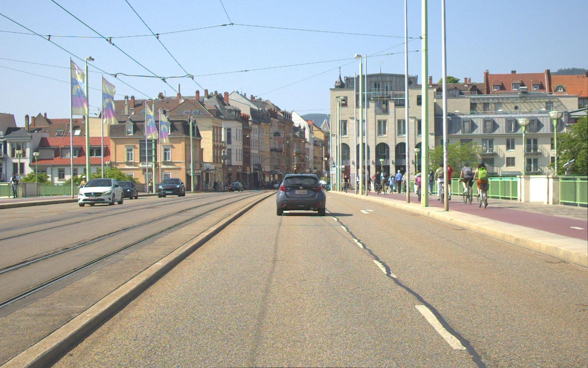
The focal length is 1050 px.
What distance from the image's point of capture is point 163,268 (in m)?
14.9

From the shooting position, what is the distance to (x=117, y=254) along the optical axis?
17717mm

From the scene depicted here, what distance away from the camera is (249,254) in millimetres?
18464

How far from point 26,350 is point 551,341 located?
4.61 meters

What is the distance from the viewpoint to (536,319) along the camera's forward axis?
10.9 meters

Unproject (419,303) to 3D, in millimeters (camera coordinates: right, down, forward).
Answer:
(1453, 1397, 11961)

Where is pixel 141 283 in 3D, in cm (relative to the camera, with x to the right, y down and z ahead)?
(-187, 126, 1297)

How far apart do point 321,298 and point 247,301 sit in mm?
913

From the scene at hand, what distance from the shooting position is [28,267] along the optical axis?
611 inches

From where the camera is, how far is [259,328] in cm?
1000

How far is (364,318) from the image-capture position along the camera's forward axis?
10705mm

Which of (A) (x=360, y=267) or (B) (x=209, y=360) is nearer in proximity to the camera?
(B) (x=209, y=360)

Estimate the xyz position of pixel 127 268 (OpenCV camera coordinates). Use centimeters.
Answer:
(-236, 126, 1508)

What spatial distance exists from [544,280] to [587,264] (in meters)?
2.65

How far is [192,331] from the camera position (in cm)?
976

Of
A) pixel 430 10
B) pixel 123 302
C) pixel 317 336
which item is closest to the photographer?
pixel 317 336

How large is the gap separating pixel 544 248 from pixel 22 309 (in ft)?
39.9

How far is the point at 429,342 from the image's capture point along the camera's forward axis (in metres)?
9.32

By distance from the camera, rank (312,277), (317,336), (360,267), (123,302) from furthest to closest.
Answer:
(360,267) > (312,277) > (123,302) > (317,336)

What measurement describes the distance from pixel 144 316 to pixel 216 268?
17.2 feet

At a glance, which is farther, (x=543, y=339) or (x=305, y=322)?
(x=305, y=322)

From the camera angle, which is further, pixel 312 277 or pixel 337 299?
pixel 312 277

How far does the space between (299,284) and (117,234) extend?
417 inches
